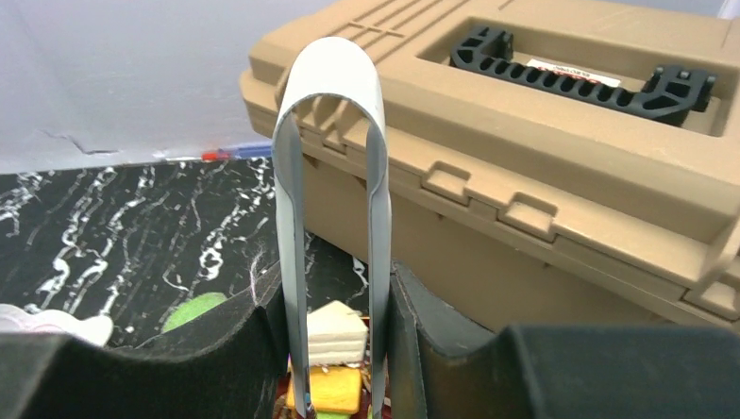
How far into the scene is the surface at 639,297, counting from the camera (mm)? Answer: 199 mm
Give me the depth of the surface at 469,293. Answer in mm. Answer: 336 mm
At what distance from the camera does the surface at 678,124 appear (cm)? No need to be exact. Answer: 22 cm
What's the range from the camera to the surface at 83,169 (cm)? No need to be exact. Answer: 56 cm
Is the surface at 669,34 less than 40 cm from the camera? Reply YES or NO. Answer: YES
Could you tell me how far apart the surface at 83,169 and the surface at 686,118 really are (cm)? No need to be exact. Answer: 67 cm
